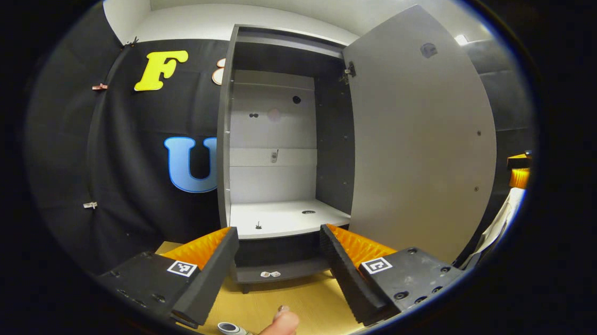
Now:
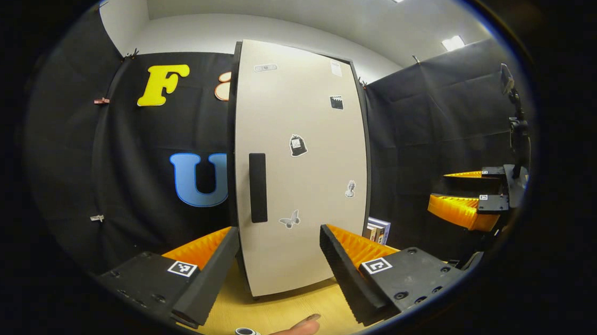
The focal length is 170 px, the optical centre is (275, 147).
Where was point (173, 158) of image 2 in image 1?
[167, 142]
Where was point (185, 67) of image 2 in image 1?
[184, 53]
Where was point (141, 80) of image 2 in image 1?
[139, 66]
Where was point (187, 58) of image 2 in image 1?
[186, 44]
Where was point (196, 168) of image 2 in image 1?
[190, 152]
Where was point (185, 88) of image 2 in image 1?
[183, 73]
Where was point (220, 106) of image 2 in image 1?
[217, 90]
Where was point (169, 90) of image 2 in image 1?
[167, 75]
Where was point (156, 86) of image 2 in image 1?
[154, 72]
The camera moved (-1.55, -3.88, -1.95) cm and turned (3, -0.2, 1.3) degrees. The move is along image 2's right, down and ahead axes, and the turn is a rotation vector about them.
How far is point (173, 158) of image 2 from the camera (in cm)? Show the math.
Same point in image 1: (167, 142)
Lens distortion: too large to triangulate
Depth by eye ≈ 72.6 cm
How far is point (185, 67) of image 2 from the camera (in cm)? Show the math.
Same point in image 1: (184, 53)
Lens distortion: too large to triangulate
Depth by eye ≈ 82.2 cm
